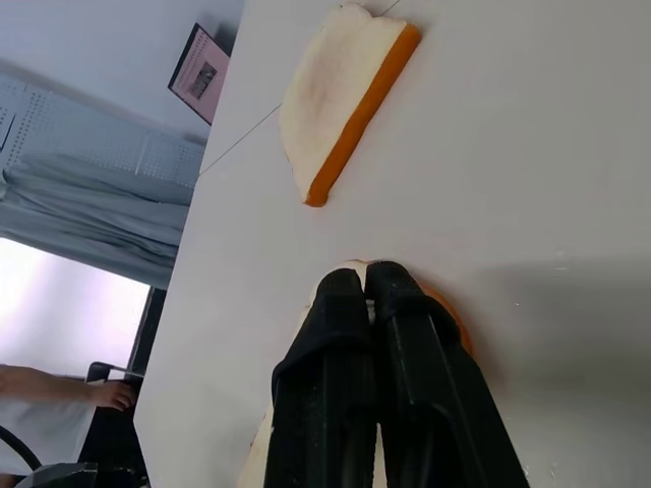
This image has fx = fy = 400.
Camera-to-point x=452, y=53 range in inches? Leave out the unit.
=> 6.7
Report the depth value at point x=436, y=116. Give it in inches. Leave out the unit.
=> 6.6
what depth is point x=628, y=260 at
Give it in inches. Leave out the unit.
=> 3.7
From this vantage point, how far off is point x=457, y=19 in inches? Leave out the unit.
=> 6.8
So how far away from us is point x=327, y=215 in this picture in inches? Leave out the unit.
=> 9.1
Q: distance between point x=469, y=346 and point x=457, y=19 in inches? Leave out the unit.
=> 5.5
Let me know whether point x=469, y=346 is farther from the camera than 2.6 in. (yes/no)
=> Yes
